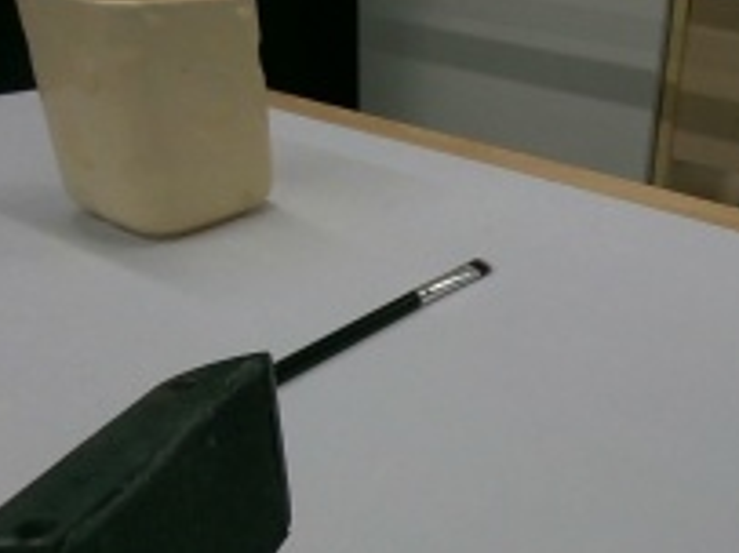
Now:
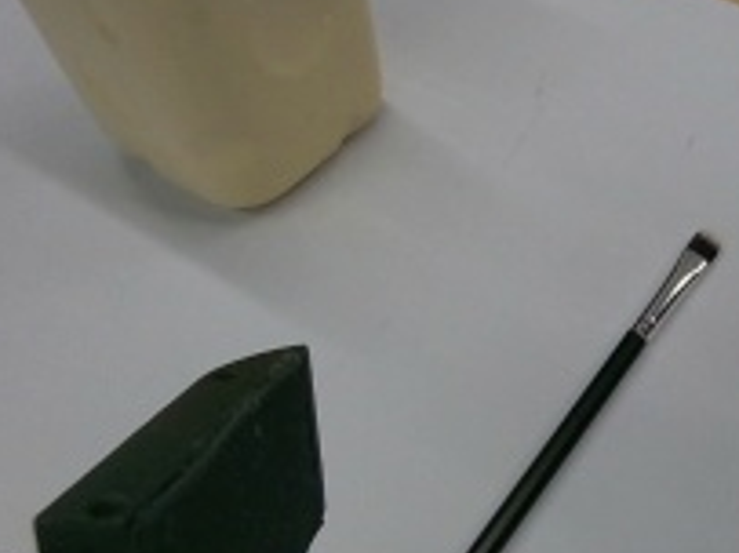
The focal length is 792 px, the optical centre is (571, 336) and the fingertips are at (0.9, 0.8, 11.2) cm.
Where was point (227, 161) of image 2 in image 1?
[149, 188]
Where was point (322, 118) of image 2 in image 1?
[223, 182]
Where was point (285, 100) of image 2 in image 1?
[197, 156]
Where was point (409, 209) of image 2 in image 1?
[274, 245]
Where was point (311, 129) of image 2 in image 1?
[213, 187]
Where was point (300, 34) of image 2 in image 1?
[213, 115]
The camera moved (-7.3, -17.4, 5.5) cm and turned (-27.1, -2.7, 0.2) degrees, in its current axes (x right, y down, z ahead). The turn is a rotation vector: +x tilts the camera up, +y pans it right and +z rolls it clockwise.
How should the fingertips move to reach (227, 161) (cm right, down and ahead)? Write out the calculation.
Same point in image 1: (149, 188)
Lens distortion: small
Without the rotation = (149, 188) rotated by (27.1, 2.7, -0.2) degrees = (102, -262)
Disparity in y = -262 - 161 = -423 px
Pixels from centre = -262 - 336 = -598 px
Depth = (focal length · move down - pixels from centre · move ahead) / disparity = (792 · (-17.4) - (-598) · 5.5) / (-423) = (-13780.8 - (-3289)) / (-423) = -10491.8 / (-423) = 24.8 cm
Right of the camera = (x - centre x) · depth / focal length = (227 - 571) · 24.8 / 792 = -10.8 cm
Down from the camera = (y - centre y) · depth / focal length = (161 - 336) · 24.8 / 792 = -5.5 cm
Offset = (right, down, depth) - fingertips = (-10.8, -5.5, 24.8) - (0.9, 0.8, 11.2) = (-11.7, -6.3, 13.6) cm
Between the fingers? no
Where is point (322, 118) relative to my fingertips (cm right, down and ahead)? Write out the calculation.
Same point in image 1: (223, 182)
Lens distortion: small
Without the rotation = (223, 182) rotated by (27.1, 2.7, -0.2) degrees = (188, -274)
Disparity in y = -274 - 118 = -392 px
Pixels from centre = -274 - 336 = -610 px
Depth = (focal length · move down - pixels from centre · move ahead) / disparity = (792 · (-17.4) - (-610) · 5.5) / (-392) = (-13780.8 - (-3355)) / (-392) = -10425.8 / (-392) = 26.6 cm
Right of the camera = (x - centre x) · depth / focal length = (322 - 571) · 26.6 / 792 = -8.4 cm
Down from the camera = (y - centre y) · depth / focal length = (118 - 336) · 26.6 / 792 = -7.3 cm
Offset = (right, down, depth) - fingertips = (-8.4, -7.3, 26.6) - (0.9, 0.8, 11.2) = (-9.3, -8.1, 15.4) cm
Between the fingers? no
